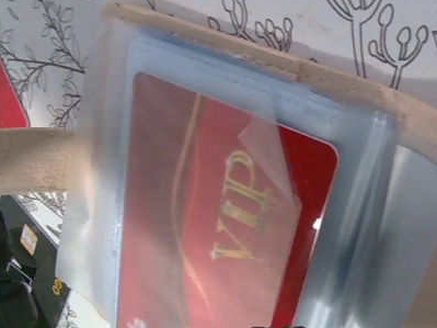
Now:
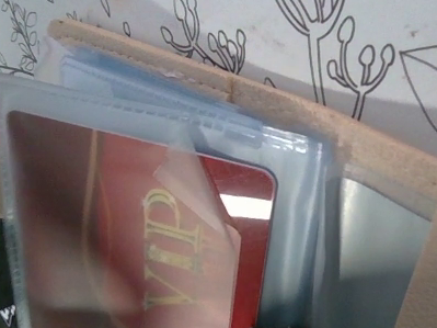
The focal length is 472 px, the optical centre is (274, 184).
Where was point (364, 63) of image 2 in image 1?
[401, 41]
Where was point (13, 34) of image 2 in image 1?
[45, 29]
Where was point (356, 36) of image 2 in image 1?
[395, 20]
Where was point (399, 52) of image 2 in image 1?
[432, 31]
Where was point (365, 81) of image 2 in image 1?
[402, 57]
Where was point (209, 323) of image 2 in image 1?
[260, 276]
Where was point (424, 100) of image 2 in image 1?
out of view
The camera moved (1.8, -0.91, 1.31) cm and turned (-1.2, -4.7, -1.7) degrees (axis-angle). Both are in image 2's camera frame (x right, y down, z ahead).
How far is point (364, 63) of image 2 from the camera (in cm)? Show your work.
Same point in image 1: (401, 41)
Lens distortion: small
With the camera's turn undone = (401, 41) rotated by (1.2, 4.7, 1.7) degrees = (449, 31)
Disparity in x = 449 - 364 = 85 px
Pixels from centre = 449 - 274 = 175 px
Depth = (focal length × move right - pixels from centre × move ahead) / disparity = (472 × 1.8 - 175 × 1.31) / 85 = (849.6 - 229.25) / 85 = 620.35 / 85 = 7.3 cm
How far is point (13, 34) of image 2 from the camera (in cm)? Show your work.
Same point in image 1: (45, 29)
Lens distortion: small
With the camera's turn undone = (45, 29) rotated by (1.2, 4.7, 1.7) degrees = (94, 18)
Disparity in x = 94 - 13 = 81 px
Pixels from centre = 94 - 274 = -180 px
Depth = (focal length × move right - pixels from centre × move ahead) / disparity = (472 × 1.8 - (-180) × 1.31) / 81 = (849.6 - (-235.8)) / 81 = 1085.4 / 81 = 13.4 cm
